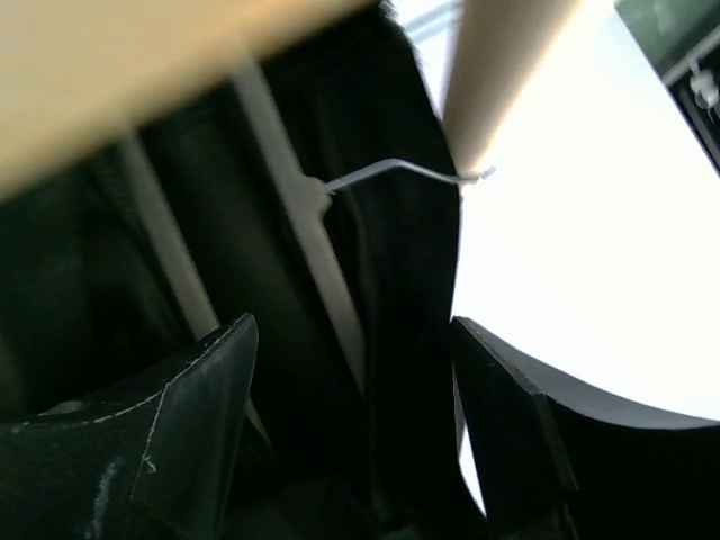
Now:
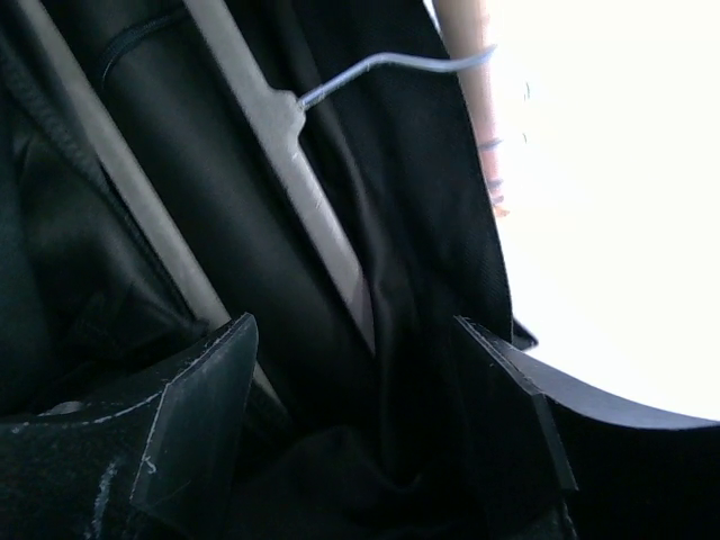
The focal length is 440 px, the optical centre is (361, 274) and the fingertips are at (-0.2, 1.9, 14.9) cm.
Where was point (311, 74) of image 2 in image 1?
[338, 168]
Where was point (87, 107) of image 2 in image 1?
[141, 174]
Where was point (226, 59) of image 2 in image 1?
[271, 150]
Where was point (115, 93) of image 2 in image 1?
[170, 167]
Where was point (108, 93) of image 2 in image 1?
[163, 165]
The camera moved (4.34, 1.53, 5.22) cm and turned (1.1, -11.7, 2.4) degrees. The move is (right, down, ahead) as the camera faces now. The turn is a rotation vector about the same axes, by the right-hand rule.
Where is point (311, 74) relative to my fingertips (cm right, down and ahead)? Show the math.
Same point in image 1: (338, 168)
Lens distortion: small
Corrected for the turn = (338, 168) rotated by (-1.1, 11.7, -2.4) degrees = (424, 175)
Shift in x = 424 − 311 = 113 px
Pixels from centre = 424 − 361 = 63 px
Depth = (focal length × move right − pixels from centre × move ahead) / shift = (440 × 4.34 − 63 × 5.22) / 113 = (1909.6 − 328.86) / 113 = 1580.74 / 113 = 14.0 cm
Right of the camera = (x − centre x) × depth / focal length = (311 − 361) × 14.0 / 440 = -1.6 cm
Down from the camera = (y − centre y) × depth / focal length = (74 − 274) × 14.0 / 440 = -6.4 cm
From the fingertips = (right, down, depth) − fingertips = (-1.6, -6.4, 14.0) − (-0.2, 1.9, 14.9) = (-1.4, -8.3, -0.9) cm
Between the fingers? no
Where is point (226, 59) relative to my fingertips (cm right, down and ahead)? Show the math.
Same point in image 1: (271, 150)
Lens distortion: small
Corrected for the turn = (271, 150) rotated by (-1.1, 11.7, -2.4) degrees = (357, 164)
Shift in x = 357 − 226 = 131 px
Pixels from centre = 357 − 361 = -4 px
Depth = (focal length × move right − pixels from centre × move ahead) / shift = (440 × 4.34 − (-4) × 5.22) / 131 = (1909.6 − (-20.88)) / 131 = 1930.48 / 131 = 14.7 cm
Right of the camera = (x − centre x) × depth / focal length = (226 − 361) × 14.7 / 440 = -4.5 cm
Down from the camera = (y − centre y) × depth / focal length = (59 − 274) × 14.7 / 440 = -7.2 cm
From the fingertips = (right, down, depth) − fingertips = (-4.5, -7.2, 14.7) − (-0.2, 1.9, 14.9) = (-4.3, -9.1, -0.2) cm
Between the fingers? no
